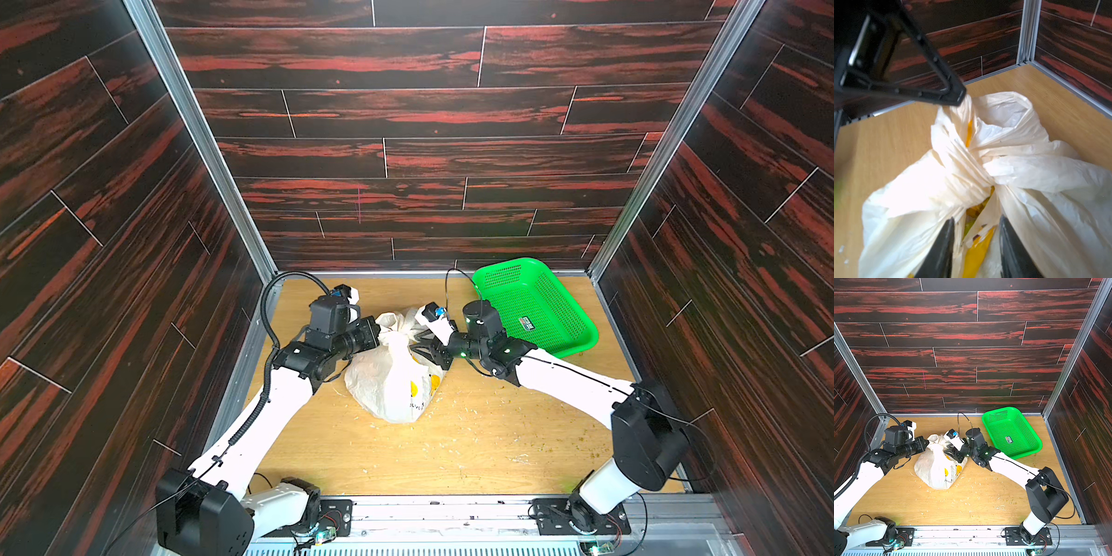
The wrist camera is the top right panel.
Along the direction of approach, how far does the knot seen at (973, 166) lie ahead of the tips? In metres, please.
0.035
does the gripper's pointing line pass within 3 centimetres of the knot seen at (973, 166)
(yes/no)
yes
